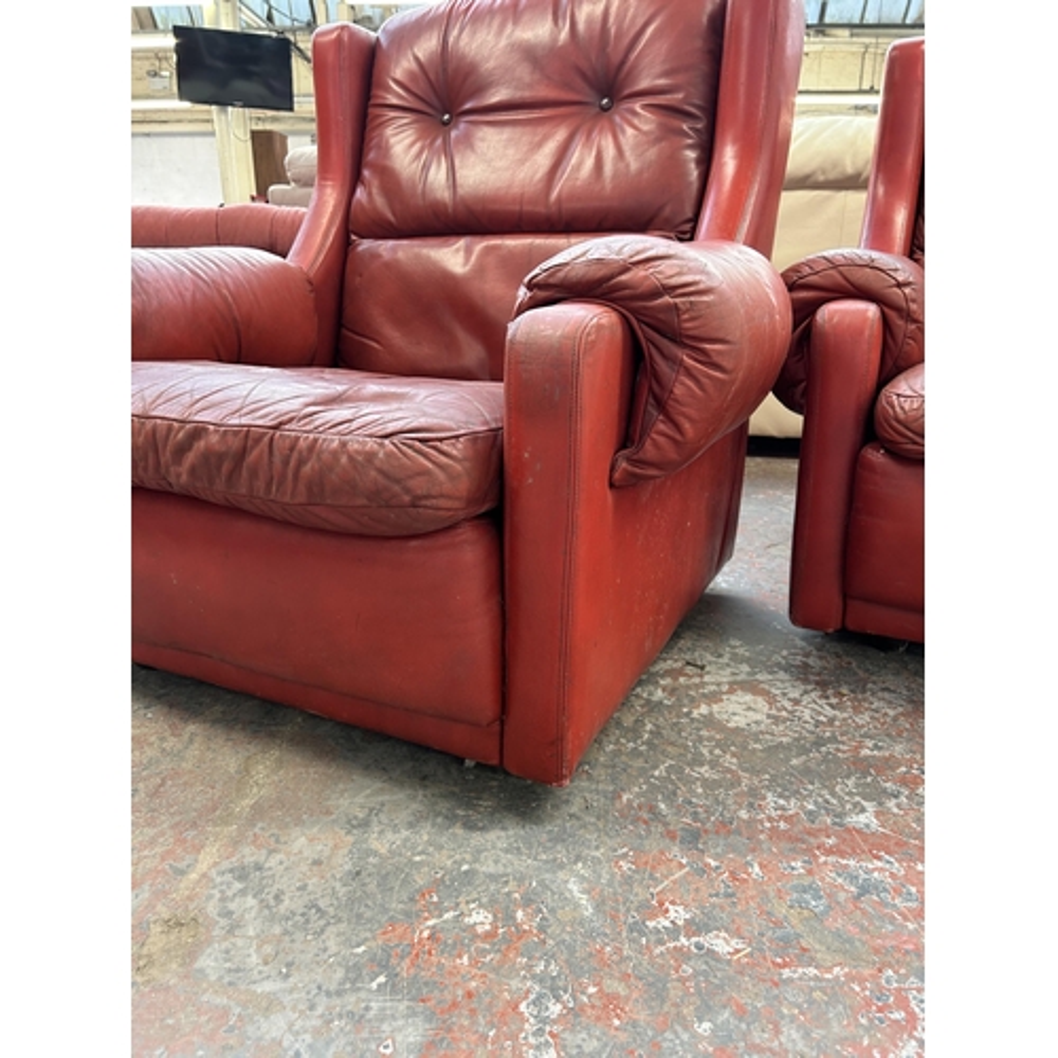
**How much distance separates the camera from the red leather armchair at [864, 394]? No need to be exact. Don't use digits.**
Five feet.

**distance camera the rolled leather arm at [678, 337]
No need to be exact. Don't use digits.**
Four feet.

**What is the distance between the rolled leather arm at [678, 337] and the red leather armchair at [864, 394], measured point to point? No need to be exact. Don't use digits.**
Two feet.

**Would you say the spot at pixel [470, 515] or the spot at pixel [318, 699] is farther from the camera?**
The spot at pixel [318, 699].

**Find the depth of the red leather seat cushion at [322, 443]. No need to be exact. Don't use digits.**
Four feet.

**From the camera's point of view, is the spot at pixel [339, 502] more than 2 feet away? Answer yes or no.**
Yes.

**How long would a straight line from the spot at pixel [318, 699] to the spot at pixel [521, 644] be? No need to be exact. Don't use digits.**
One foot.

